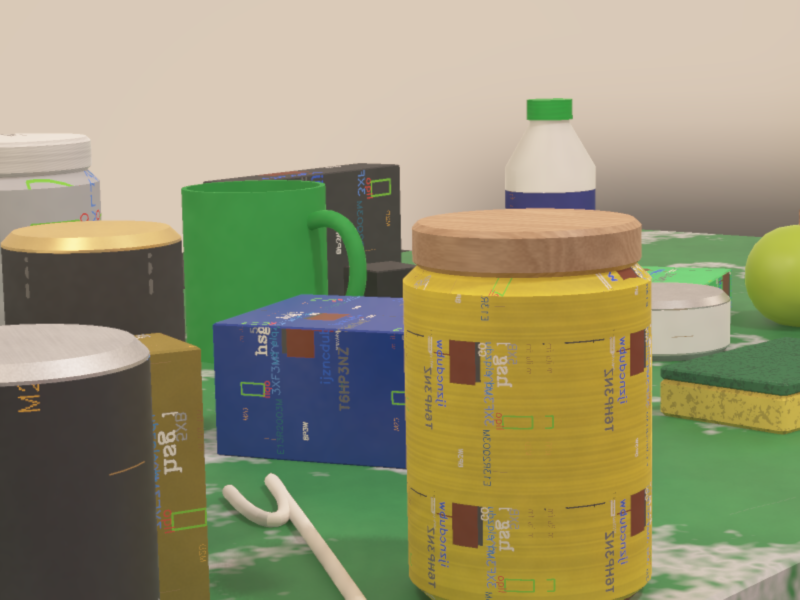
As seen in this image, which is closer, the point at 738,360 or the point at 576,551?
the point at 576,551

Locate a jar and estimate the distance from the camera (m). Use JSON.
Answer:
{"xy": [528, 406], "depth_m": 0.600}

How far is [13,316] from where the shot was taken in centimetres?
67.9

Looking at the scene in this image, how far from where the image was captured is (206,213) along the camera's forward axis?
42.74 inches

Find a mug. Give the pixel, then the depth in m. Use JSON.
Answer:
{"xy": [257, 249], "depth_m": 1.081}

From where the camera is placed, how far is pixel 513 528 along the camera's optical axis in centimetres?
60.7

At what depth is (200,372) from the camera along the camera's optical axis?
632 millimetres

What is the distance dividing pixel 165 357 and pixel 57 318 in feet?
0.20

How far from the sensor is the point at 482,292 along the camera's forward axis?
599 mm

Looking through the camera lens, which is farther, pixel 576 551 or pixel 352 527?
pixel 352 527

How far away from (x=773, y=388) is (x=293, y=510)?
0.26 meters

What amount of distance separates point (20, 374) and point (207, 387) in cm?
54.2

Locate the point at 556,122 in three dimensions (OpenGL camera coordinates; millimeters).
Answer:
(101, 114, -1207)

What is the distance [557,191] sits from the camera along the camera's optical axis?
3.926 feet

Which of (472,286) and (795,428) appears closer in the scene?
(472,286)

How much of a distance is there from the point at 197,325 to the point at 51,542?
0.61 meters

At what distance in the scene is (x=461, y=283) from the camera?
0.60 metres

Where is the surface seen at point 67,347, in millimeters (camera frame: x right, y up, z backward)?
(-90, -13, -509)

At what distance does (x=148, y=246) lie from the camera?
673mm
